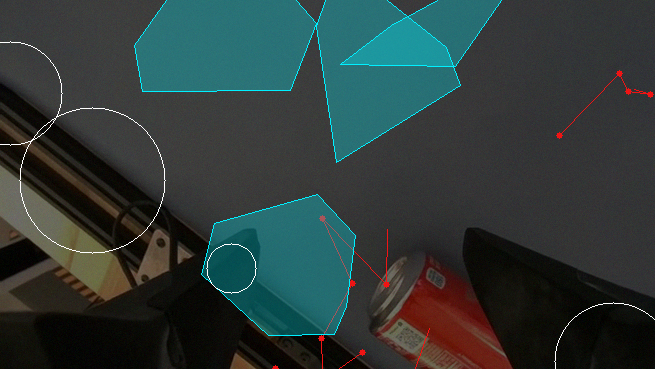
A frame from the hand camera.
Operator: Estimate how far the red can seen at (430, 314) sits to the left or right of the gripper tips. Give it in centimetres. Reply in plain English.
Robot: The TCP must translate sideways to align with the red can seen at (430, 314), by 4.1 centimeters to the right.
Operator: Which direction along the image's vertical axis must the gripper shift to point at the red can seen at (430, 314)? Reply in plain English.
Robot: For the jaws to point directly at the red can seen at (430, 314), the camera frame direction is down.
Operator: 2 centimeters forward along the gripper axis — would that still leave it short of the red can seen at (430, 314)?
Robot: yep
